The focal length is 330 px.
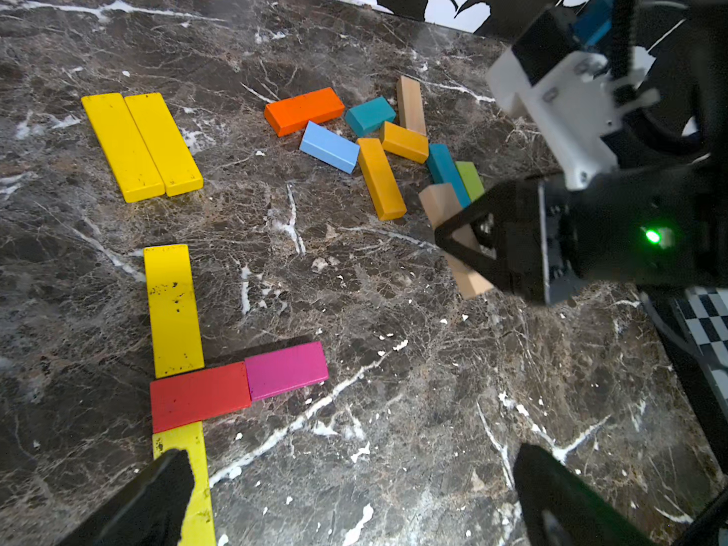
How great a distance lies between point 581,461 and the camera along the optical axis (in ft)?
1.148

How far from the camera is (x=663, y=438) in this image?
412mm

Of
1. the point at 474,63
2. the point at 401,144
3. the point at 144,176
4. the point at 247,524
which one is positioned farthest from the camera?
the point at 474,63

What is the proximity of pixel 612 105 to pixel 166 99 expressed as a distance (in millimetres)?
347

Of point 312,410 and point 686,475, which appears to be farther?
point 686,475

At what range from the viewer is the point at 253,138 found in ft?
1.085

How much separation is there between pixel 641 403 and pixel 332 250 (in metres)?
0.412

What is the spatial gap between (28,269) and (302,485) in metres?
0.235

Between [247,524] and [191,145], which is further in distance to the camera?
[191,145]

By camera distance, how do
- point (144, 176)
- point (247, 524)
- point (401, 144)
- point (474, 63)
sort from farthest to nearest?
point (474, 63), point (401, 144), point (144, 176), point (247, 524)

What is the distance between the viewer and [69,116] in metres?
0.264

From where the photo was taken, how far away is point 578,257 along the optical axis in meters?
0.189

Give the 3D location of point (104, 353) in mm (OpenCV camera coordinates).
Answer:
(-175, 51, 217)

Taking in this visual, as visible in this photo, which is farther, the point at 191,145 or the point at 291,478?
the point at 191,145

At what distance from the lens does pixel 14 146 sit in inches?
9.39

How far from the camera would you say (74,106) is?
26.8cm

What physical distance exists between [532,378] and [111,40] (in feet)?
1.721

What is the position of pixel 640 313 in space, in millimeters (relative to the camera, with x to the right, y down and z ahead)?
(388, 53, 491)

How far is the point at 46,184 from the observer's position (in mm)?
239

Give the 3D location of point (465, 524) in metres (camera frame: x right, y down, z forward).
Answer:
(0.082, 0.191, 0.277)

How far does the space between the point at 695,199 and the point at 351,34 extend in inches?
17.70

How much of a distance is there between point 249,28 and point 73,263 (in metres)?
0.314

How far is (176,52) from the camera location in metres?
0.331
